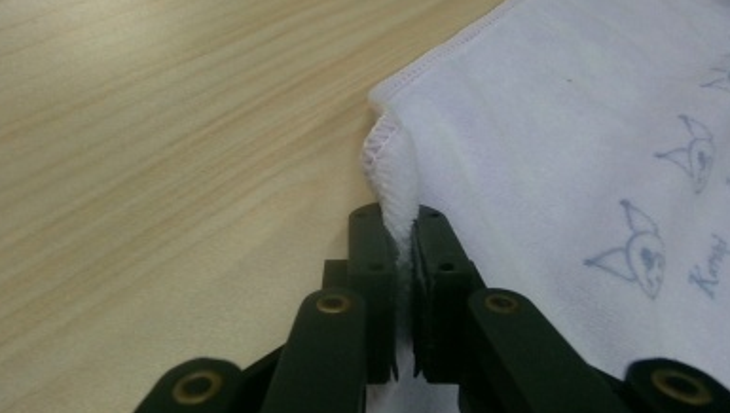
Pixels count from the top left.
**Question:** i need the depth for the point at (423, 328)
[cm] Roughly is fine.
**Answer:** About 8 centimeters.

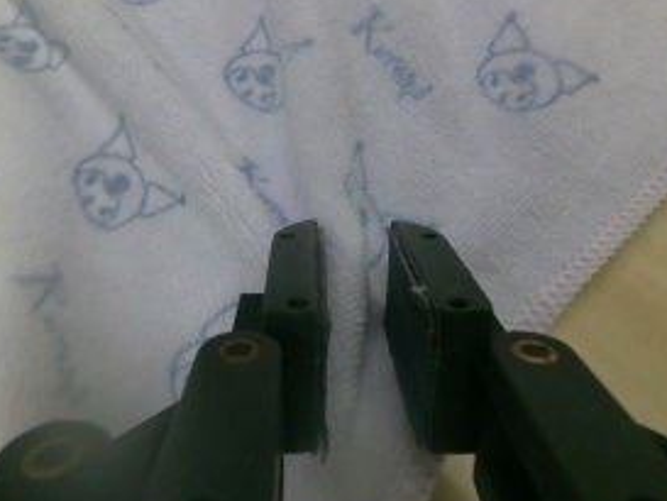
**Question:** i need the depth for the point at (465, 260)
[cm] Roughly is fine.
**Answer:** About 11 centimeters.

